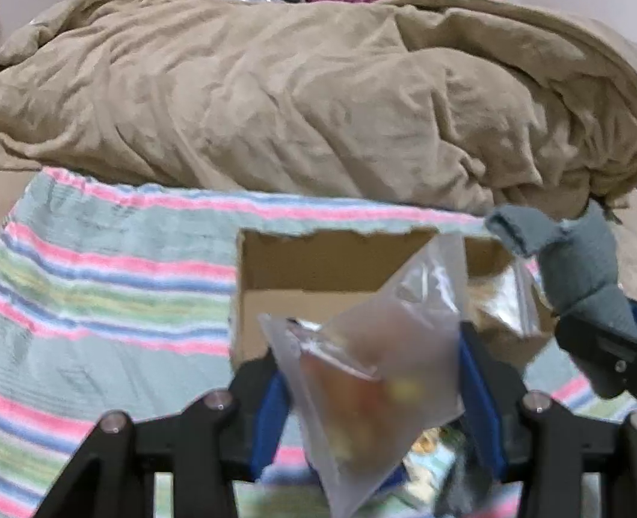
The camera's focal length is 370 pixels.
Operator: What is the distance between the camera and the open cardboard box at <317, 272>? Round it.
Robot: 33 centimetres
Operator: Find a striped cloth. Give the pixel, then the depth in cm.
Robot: <95, 308>, 30 centimetres
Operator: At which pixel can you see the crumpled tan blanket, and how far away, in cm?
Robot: <317, 103>, 42 centimetres
